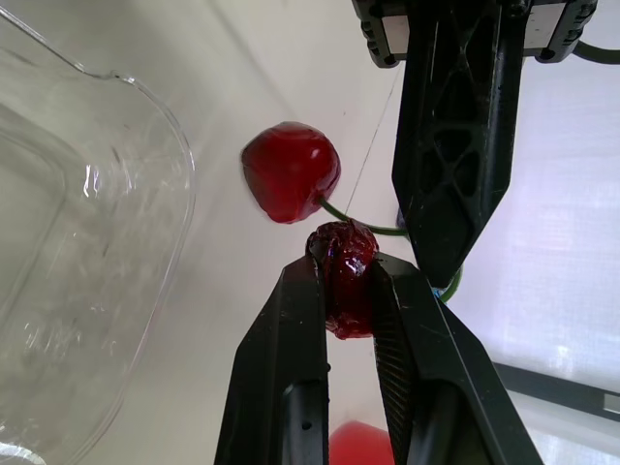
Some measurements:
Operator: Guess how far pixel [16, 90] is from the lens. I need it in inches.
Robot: 6.7 inches
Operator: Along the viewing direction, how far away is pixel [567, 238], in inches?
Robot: 29.3 inches
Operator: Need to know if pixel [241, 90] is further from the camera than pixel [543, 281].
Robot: no
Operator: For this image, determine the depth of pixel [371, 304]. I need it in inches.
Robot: 3.7 inches
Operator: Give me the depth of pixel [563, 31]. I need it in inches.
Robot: 4.1 inches
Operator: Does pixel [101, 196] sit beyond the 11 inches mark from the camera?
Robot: no
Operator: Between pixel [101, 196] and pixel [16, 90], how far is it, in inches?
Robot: 2.3 inches
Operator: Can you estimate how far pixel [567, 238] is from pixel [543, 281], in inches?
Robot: 4.0 inches
